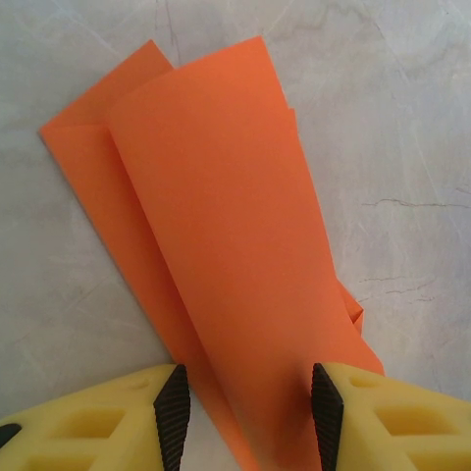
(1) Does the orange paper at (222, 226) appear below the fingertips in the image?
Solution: No.
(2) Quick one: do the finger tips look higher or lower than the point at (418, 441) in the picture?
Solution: Higher.
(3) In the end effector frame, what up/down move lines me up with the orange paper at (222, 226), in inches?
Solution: 1.5 inches up.
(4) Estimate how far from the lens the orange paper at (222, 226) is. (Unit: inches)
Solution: 3.3 inches.
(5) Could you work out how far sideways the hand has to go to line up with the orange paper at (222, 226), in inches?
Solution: 0.2 inches left.
